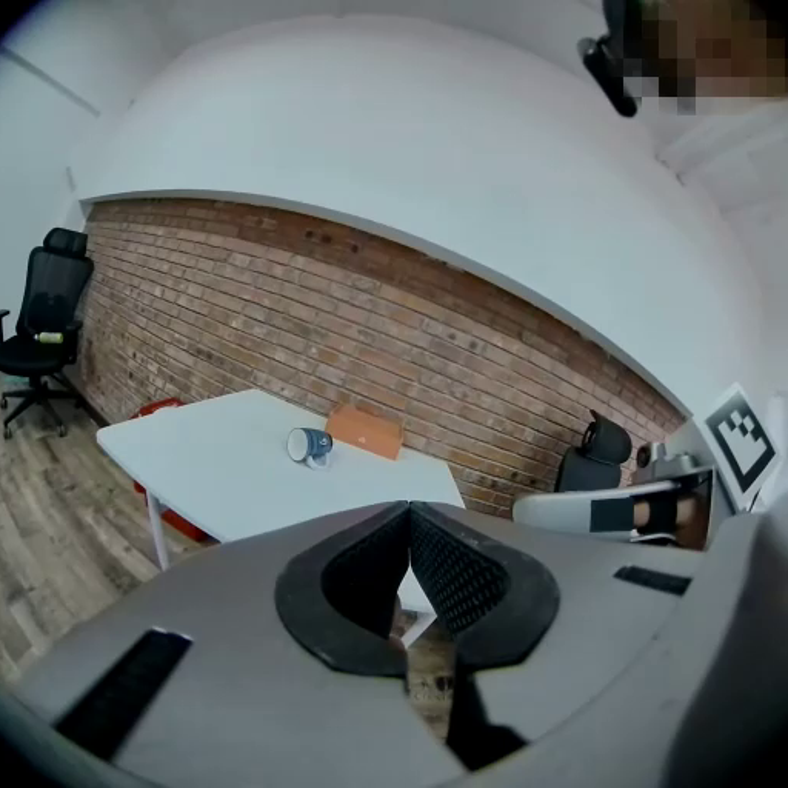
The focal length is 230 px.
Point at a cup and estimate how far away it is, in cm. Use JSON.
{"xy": [308, 447], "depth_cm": 47.9}
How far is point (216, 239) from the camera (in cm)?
72.0
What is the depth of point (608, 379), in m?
0.82
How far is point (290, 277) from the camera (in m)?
0.76
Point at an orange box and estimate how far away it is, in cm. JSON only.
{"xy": [348, 425], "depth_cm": 68.7}
